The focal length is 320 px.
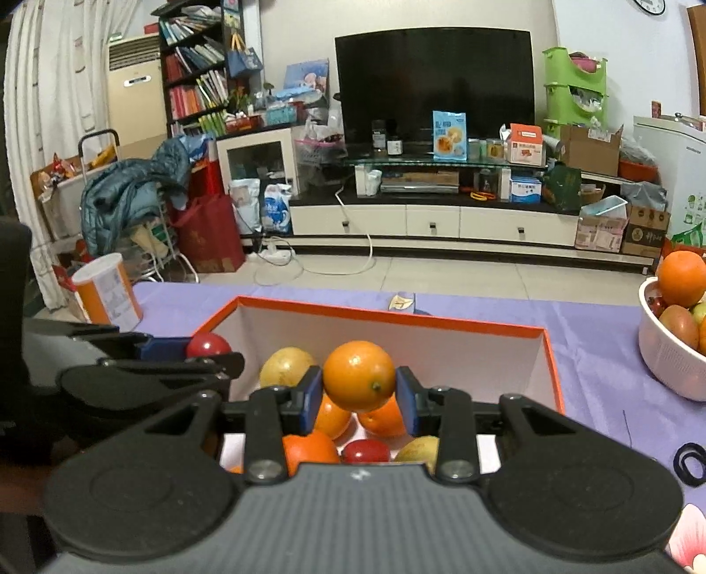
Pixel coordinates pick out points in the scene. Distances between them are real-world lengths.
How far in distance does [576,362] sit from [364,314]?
10.35 inches

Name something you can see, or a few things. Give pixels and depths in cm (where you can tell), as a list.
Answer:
- tomato (208, 345): 20.0 cm
- black ring (691, 464)
- orange (358, 375): 12.9 cm

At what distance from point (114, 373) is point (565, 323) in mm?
478

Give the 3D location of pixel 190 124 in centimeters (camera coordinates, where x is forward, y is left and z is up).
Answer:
(180.0, 118.8, 115.3)

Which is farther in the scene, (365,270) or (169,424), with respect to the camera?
(365,270)

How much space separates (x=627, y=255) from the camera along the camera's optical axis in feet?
4.014

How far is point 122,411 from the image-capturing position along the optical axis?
8.4 cm

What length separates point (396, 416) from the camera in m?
0.245

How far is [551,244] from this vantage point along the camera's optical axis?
133.1 cm

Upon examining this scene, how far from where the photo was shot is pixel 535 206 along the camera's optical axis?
1283 millimetres

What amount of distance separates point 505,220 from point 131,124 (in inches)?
94.53

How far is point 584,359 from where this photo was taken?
0.326 meters

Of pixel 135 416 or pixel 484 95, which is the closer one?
pixel 135 416

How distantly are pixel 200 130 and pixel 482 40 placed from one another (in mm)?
1789

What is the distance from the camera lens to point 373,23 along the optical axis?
4.977 feet

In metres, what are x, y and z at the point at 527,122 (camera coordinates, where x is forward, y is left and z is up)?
(1.343, -0.816, 0.857)

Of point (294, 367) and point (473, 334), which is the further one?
point (294, 367)

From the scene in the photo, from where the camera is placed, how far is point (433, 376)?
0.934ft
